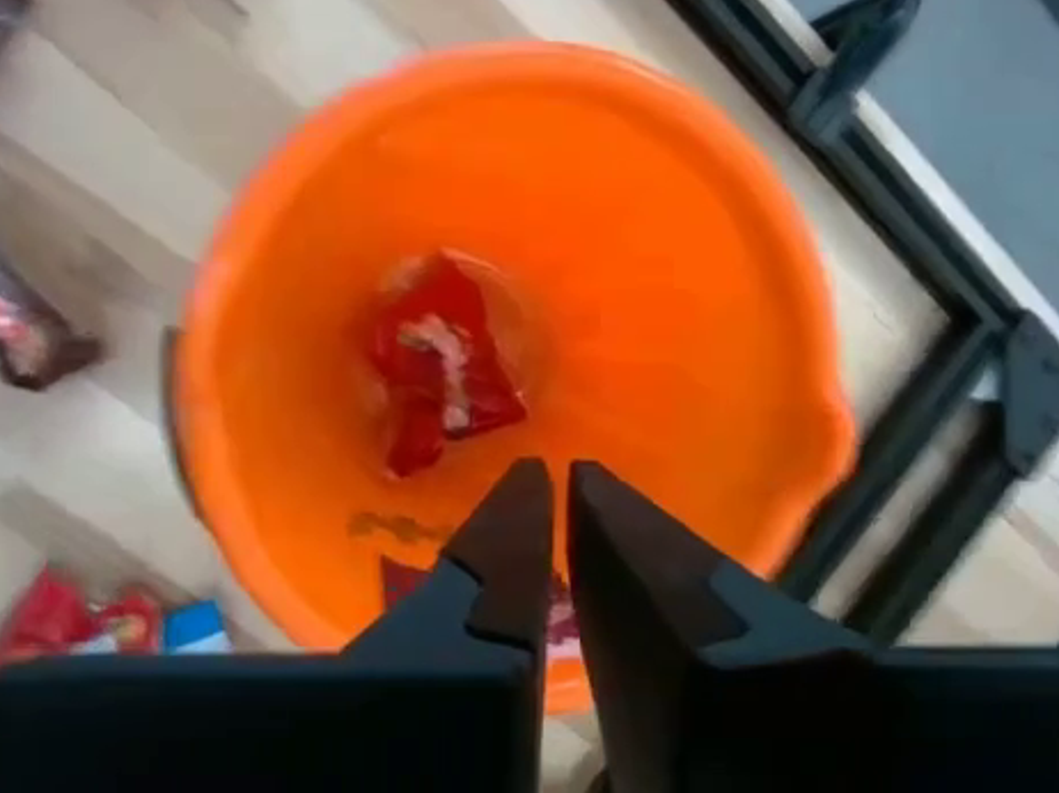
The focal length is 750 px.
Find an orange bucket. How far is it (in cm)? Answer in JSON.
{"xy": [530, 267], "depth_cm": 28.4}
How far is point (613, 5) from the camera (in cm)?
31.4
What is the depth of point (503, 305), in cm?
29.6
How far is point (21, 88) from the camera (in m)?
0.266
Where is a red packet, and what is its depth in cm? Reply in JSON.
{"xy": [441, 386], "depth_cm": 28.8}
